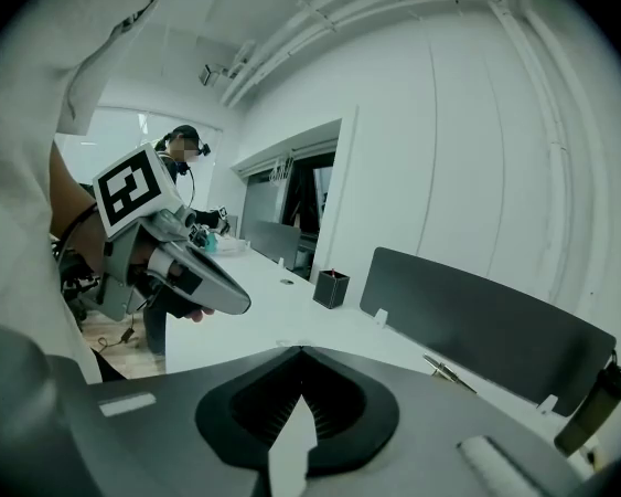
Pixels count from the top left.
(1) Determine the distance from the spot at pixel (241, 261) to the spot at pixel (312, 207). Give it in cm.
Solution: The spot at pixel (312, 207) lies at a distance from the spot at pixel (241, 261) of about 110.7 cm.
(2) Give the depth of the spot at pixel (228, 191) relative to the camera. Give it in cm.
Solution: The estimated depth of the spot at pixel (228, 191) from the camera is 243.9 cm.
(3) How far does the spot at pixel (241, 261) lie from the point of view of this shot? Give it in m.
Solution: Relative to the camera, the spot at pixel (241, 261) sits at a depth of 0.938 m.
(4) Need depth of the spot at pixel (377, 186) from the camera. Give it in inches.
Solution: From where the picture was taken, the spot at pixel (377, 186) is about 31.3 in away.
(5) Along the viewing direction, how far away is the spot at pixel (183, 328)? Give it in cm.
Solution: Relative to the camera, the spot at pixel (183, 328) sits at a depth of 29.9 cm.
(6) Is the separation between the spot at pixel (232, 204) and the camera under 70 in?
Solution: no
